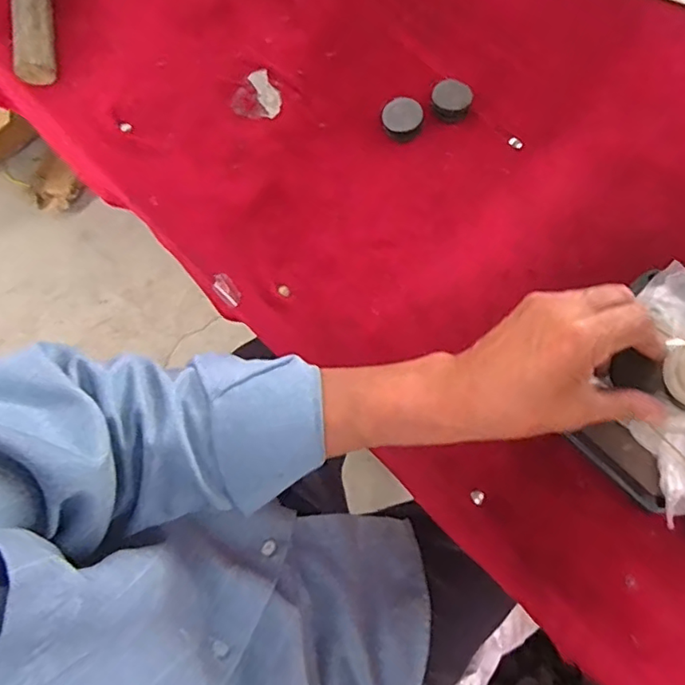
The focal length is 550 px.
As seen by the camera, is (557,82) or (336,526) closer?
(557,82)

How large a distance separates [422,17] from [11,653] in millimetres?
510

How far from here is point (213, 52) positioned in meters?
0.47

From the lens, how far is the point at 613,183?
1.376ft

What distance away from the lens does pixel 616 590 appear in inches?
14.27

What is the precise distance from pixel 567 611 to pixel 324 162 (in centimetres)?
37.9

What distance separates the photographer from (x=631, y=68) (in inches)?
16.86

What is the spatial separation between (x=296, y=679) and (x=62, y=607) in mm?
177

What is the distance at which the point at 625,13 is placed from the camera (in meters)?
0.44

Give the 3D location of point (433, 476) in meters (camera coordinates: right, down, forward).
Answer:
(0.066, 0.092, 0.389)

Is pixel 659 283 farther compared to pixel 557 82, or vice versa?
pixel 557 82

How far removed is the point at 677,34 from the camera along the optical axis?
0.43 metres

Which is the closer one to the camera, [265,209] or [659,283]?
[659,283]

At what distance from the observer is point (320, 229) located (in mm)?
439

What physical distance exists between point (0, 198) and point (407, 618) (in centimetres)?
123.6

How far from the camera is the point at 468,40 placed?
45.9cm

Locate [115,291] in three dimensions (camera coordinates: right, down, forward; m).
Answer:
(-0.465, -0.113, 1.228)

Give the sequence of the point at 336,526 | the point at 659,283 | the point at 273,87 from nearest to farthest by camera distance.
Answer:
the point at 659,283, the point at 273,87, the point at 336,526

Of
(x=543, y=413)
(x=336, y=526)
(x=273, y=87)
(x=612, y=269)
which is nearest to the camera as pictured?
(x=543, y=413)

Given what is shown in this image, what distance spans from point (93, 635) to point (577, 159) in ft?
1.45

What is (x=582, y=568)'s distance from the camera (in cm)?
36.6

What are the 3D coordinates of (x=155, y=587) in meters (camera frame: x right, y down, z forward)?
(-0.098, 0.130, 0.326)

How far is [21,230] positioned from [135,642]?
1.18 m
